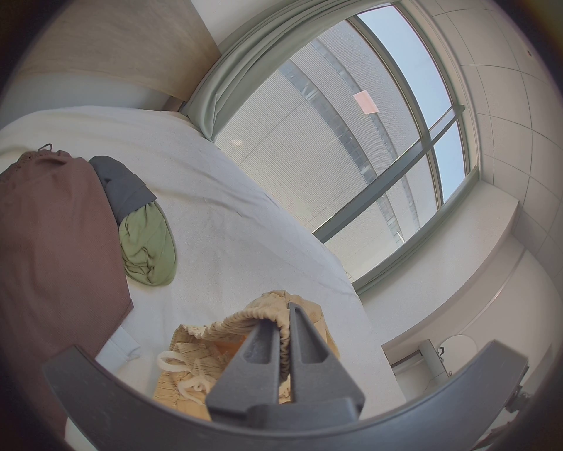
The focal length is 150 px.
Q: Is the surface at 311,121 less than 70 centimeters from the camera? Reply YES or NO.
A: NO.
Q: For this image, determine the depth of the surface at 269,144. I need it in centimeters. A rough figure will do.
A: Approximately 108 centimeters.
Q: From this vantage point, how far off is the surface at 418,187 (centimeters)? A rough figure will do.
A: Its depth is about 132 centimeters.
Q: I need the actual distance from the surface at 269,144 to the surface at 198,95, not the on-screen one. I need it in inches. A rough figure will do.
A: Approximately 24 inches.
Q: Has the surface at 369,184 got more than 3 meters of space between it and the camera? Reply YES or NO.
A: NO.
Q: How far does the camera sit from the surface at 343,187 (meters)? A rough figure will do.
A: Close to 1.36 meters.
